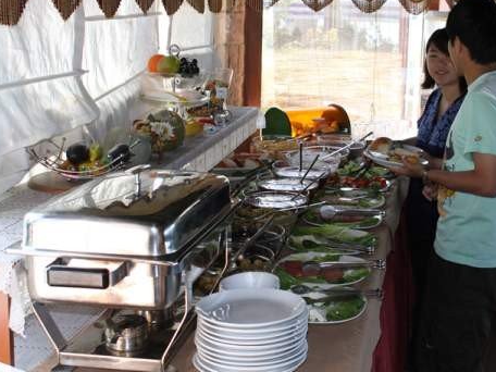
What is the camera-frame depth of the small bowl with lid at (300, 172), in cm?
223.6
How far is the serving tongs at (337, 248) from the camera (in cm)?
164.6
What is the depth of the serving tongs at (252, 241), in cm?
156.5
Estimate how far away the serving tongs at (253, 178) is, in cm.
214.5
